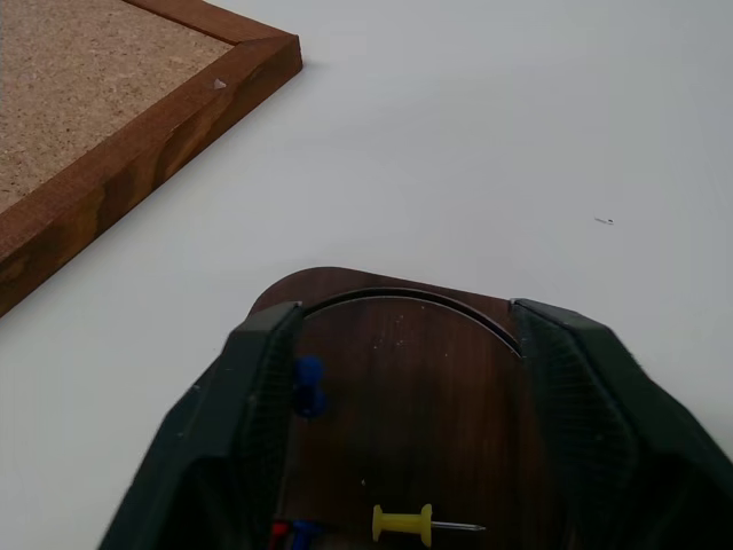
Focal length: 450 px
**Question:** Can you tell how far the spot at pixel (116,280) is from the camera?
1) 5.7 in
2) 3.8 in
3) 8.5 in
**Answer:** 1

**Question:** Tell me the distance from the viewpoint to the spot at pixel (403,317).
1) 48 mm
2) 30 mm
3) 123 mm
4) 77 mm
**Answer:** 3

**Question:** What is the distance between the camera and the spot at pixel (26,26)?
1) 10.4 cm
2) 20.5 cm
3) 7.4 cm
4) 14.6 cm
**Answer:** 2

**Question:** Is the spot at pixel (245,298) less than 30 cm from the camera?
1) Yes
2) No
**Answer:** 1

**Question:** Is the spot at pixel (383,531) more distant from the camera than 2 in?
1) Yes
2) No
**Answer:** 1

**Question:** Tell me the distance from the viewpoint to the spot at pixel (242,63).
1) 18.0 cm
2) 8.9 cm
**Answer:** 1

